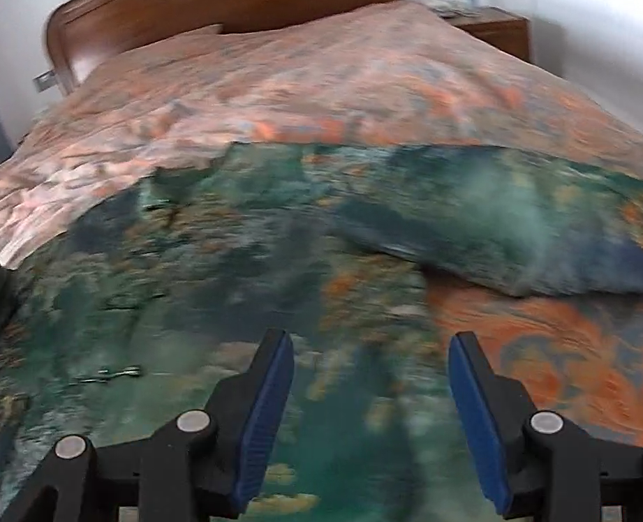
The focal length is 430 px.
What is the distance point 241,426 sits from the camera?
0.081 metres

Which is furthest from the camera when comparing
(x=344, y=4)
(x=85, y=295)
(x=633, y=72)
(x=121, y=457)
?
(x=344, y=4)

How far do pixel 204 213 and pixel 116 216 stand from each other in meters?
0.164

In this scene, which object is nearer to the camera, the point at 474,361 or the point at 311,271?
the point at 474,361

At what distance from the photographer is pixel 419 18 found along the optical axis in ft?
4.371

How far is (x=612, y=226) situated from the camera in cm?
30.0

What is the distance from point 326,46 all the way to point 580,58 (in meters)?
1.255

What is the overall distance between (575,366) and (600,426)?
0.055m

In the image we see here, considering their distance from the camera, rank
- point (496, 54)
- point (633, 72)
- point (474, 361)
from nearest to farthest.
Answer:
point (474, 361) < point (496, 54) < point (633, 72)

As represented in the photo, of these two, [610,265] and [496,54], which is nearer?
[610,265]

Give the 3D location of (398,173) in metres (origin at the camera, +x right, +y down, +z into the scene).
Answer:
(0.086, -0.097, 0.465)

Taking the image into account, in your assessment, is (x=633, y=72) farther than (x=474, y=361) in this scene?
Yes

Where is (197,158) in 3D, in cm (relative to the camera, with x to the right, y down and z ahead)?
(-22.0, -17.4, 71.4)

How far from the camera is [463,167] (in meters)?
0.431

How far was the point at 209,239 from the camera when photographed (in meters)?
0.477

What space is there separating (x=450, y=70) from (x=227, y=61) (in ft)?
3.220

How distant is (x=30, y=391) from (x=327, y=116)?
0.589 meters

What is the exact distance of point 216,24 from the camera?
1.764 metres

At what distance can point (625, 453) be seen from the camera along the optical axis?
0.064 metres

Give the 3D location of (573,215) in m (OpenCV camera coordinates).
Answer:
(0.218, -0.037, 0.327)

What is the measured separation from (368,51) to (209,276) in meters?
0.909

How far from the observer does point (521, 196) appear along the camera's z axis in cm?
37.2

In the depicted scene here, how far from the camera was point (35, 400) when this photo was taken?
330 mm
